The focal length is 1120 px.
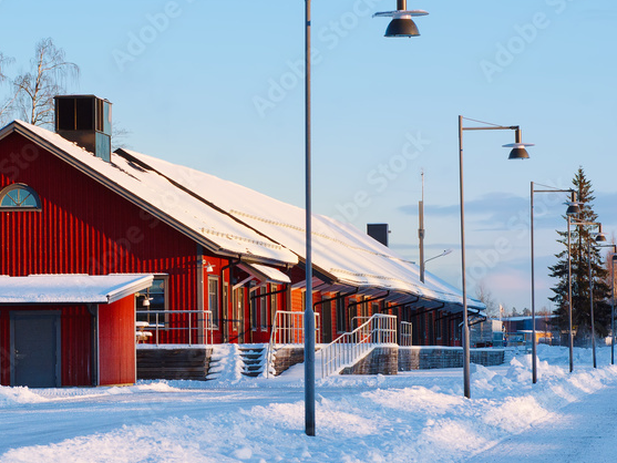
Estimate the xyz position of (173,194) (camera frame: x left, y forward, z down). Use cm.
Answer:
(504, 4154, -138)

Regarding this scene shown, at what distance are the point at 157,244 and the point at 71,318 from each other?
150 inches

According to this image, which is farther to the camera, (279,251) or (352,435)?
(279,251)

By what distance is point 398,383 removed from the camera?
114 ft

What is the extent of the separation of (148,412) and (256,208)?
29.3 metres

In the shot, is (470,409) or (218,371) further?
(218,371)

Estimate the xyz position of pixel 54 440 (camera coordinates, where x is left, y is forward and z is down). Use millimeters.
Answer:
(3660, 15978, 3017)

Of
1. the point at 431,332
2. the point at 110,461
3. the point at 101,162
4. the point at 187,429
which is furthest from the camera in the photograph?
the point at 431,332

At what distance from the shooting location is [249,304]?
4077 centimetres

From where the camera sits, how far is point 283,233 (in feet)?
156

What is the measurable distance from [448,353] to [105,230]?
2875cm

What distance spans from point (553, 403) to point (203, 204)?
17874 millimetres

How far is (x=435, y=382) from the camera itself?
1433 inches

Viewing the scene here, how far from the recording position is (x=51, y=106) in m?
57.4

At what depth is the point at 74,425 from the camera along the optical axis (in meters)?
19.1

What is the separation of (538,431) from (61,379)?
17550 millimetres

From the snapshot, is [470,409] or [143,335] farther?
[143,335]

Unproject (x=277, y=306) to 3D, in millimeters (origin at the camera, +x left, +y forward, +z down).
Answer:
(1198, 43053, 2877)

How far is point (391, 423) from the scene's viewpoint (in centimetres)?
1952

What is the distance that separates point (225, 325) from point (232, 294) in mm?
1130

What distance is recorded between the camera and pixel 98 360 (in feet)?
109

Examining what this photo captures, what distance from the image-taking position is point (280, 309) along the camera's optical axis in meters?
43.7

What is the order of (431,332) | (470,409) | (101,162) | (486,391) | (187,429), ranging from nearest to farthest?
(187,429), (470,409), (486,391), (101,162), (431,332)
